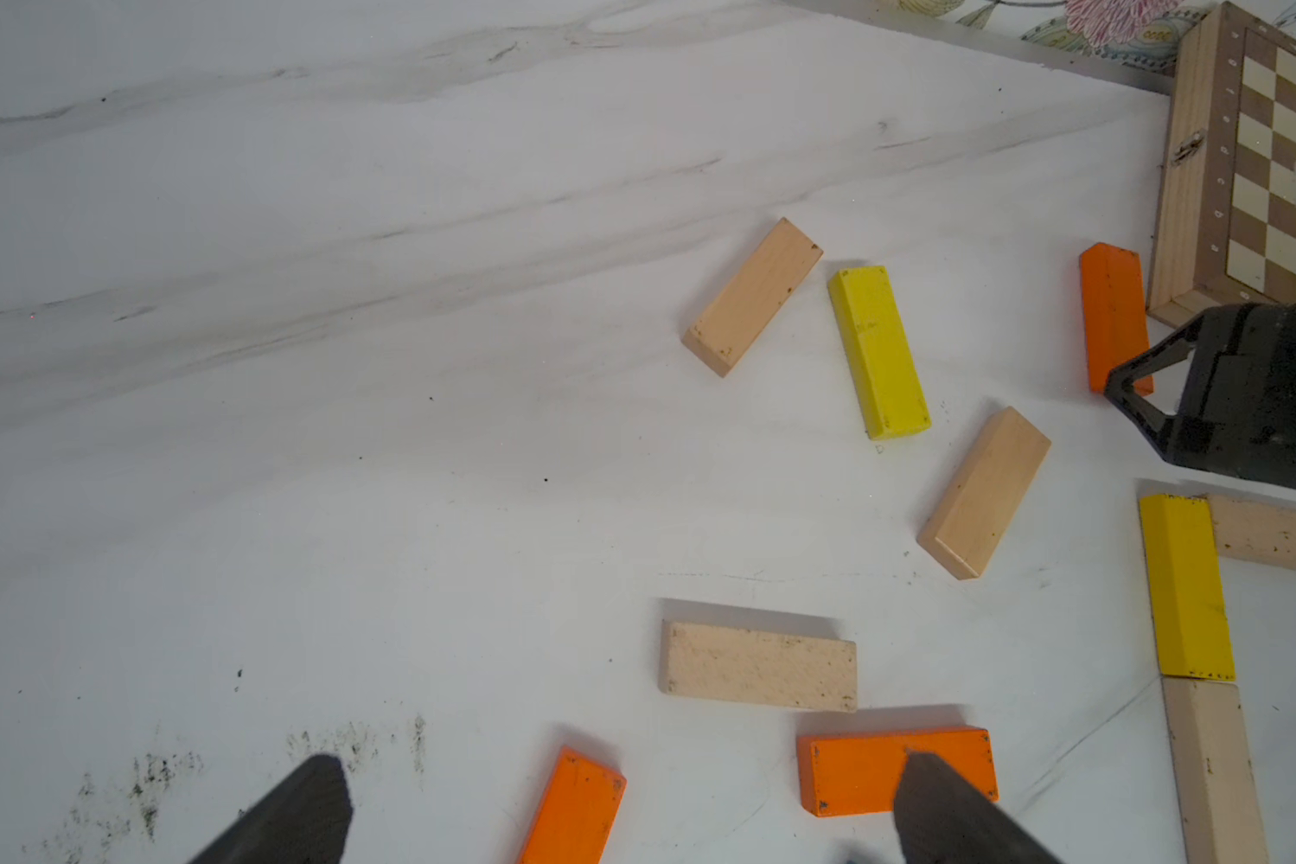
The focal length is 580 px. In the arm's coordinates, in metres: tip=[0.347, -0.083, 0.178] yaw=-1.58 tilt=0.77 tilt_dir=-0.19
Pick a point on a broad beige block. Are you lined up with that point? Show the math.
Broad beige block: at (722, 662)
Going straight down, the gripper lands at: (561, 699)
Error right in the image ≈ 0.069 m
Error up in the image ≈ 0.014 m
Image right, in the arm's axes = (cos(yaw), sin(yaw)) = (cos(-1.58), sin(-1.58)) = (-0.009, -1.000)
Image up, in the arm's axes = (-sin(yaw), cos(yaw)) = (1.000, -0.009)
Move = error right × image right + error up × image up = 0.069 × (-0.009, -1.000) + 0.014 × (1.000, -0.009) = (0.013, -0.069) m
New position = tip + move = (0.347, -0.083) + (0.013, -0.069) = (0.360, -0.152) m
Length of the move = √(0.013² + (-0.069)²) = 0.070 m
Lined up (within 0.02 m)? 0.070 ≥ 0.02, so no
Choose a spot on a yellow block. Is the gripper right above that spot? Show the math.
Yellow block: at (860, 291)
Going straight down, the gripper lands at: (561, 699)
Error right in the image ≈ 0.154 m
Error up in the image ≈ 0.191 m
Image right, in the arm's axes = (cos(yaw), sin(yaw)) = (cos(-1.58), sin(-1.58)) = (-0.009, -1.000)
Image up, in the arm's axes = (-sin(yaw), cos(yaw)) = (1.000, -0.009)
Move = error right × image right + error up × image up = 0.154 × (-0.009, -1.000) + 0.191 × (1.000, -0.009) = (0.190, -0.156) m
New position = tip + move = (0.347, -0.083) + (0.190, -0.156) = (0.537, -0.239) m
Length of the move = √(0.190² + (-0.156)²) = 0.246 m
Lined up (within 0.02 m)? 0.246 ≥ 0.02, so no
